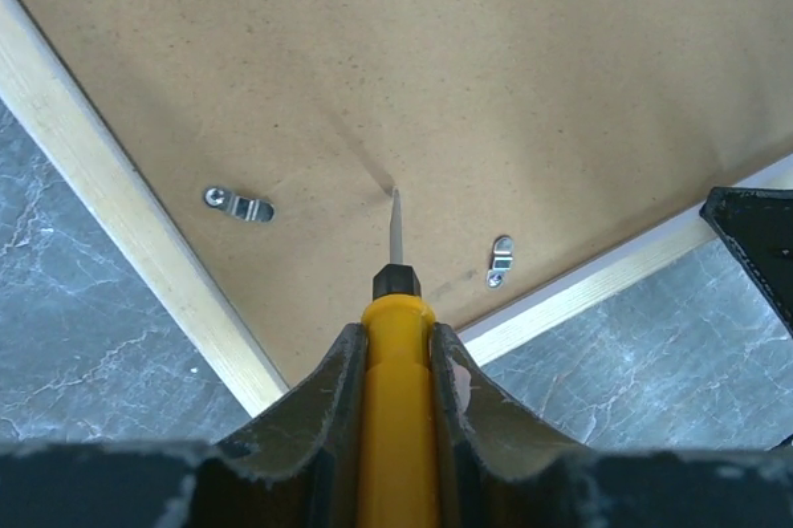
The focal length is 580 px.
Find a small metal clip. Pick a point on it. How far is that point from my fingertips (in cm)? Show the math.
Where the fingertips would meet: at (399, 336), depth ≈ 14.9 cm
Small metal clip: at (247, 208), depth ≈ 18.8 cm
Forward = object depth - fingertip depth = 18.8 - 14.9 = 3.9 cm
Right of the fingertips ≈ -5.0 cm
Down from the fingertips ≈ -3.7 cm
Total distance = sqrt(forward^2 + right^2 + down^2) = sqrt(3.9^2 + (-5.0)^2 + (-3.7)^2) = 7.3 cm
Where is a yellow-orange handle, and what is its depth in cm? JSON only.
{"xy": [399, 511], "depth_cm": 9.7}
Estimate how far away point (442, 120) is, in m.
0.195
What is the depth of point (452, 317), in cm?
23.4
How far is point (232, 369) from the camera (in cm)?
20.6
